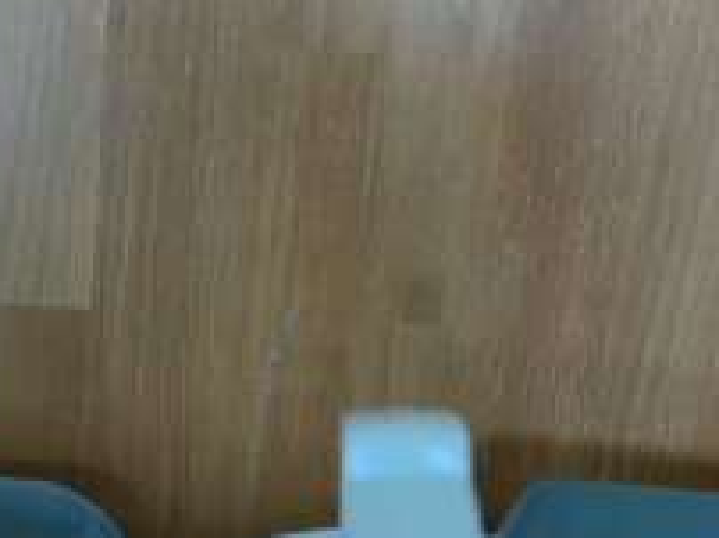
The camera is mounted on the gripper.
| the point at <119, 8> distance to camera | 21.6 centimetres. |
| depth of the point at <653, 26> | 22.0 centimetres. |
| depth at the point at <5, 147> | 22.0 centimetres. |
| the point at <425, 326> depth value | 23.0 centimetres. |
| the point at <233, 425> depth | 23.2 centimetres. |
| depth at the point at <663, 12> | 22.0 centimetres. |
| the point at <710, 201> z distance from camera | 22.7 centimetres. |
